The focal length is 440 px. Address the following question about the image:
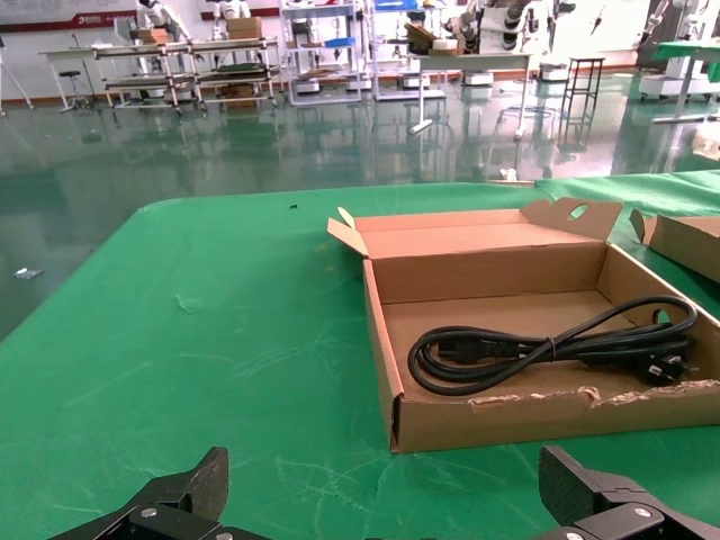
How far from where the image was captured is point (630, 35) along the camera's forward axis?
456.0cm

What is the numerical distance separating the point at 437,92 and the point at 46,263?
13.771 ft

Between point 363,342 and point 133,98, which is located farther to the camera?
point 133,98

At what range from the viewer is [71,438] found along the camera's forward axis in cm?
31.3

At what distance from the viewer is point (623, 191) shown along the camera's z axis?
27.87 inches

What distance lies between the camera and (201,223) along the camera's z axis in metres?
0.669

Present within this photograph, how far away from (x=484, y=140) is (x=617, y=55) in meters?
2.441

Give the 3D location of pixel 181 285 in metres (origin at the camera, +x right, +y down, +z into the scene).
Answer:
(-0.203, 0.020, 0.511)

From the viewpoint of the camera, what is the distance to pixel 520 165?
2.965 meters

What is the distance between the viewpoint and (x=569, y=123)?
3.811 metres

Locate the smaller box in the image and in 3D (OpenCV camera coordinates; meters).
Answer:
(540, 416), at (0.119, 0.097, 0.285)

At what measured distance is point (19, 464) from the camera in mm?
292

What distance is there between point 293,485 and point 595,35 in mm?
5583

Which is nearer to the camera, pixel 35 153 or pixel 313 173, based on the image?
pixel 313 173

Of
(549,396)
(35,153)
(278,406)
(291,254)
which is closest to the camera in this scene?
(549,396)

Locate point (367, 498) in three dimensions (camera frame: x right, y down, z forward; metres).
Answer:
(0.006, 0.138, 0.262)

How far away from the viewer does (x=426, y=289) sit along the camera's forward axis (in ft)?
1.471

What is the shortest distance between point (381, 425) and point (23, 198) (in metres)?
3.472
